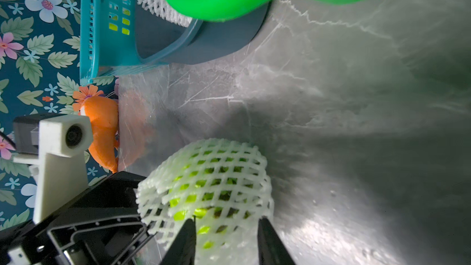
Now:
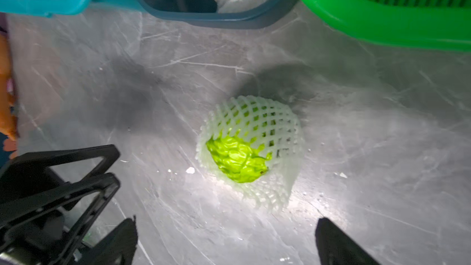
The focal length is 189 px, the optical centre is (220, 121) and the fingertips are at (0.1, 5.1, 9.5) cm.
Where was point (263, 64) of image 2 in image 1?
[250, 87]
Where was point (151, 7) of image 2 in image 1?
[141, 58]
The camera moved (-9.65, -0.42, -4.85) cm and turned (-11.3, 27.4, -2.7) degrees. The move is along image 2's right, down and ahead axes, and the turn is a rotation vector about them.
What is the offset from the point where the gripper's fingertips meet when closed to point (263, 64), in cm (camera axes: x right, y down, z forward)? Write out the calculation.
In image 1: (250, 87)
Lens distortion: small
Without the rotation = (250, 87) rotated by (11.3, -27.4, 2.7) degrees = (159, 43)
Shift in x = 159 − 263 = -104 px
Pixels from centre = 159 − 220 = -61 px
Depth = (focal length × move right − pixels from centre × move ahead) / shift = (189 × (-9.65) − (-61) × (-4.85)) / (-104) = (-1823.85 − 295.85) / (-104) = -2119.7 / (-104) = 20.4 cm
Right of the camera ≈ 4.6 cm
Down from the camera ≈ -5.8 cm
From the fingertips = (right, down, depth) − fingertips = (4.6, -5.8, 20.4) − (0.1, 5.1, 9.5) = (4.5, -10.9, 10.9) cm
Would the fingertips close on that exact spot? no
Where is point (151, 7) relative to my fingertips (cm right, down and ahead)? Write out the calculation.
In image 1: (141, 58)
Lens distortion: small
Without the rotation = (141, 58) rotated by (11.3, -27.4, 2.7) degrees = (-23, -40)
Shift in x = -23 − 151 = -174 px
Pixels from centre = -23 − 220 = -243 px
Depth = (focal length × move right − pixels from centre × move ahead) / shift = (189 × (-9.65) − (-243) × (-4.85)) / (-174) = (-1823.85 − 1178.55) / (-174) = -3002.4 / (-174) = 17.3 cm
Right of the camera ≈ -6.4 cm
Down from the camera ≈ -9.8 cm
From the fingertips = (right, down, depth) − fingertips = (-6.4, -9.8, 17.3) − (0.1, 5.1, 9.5) = (-6.5, -14.9, 7.8) cm
Would the fingertips close on that exact spot? no
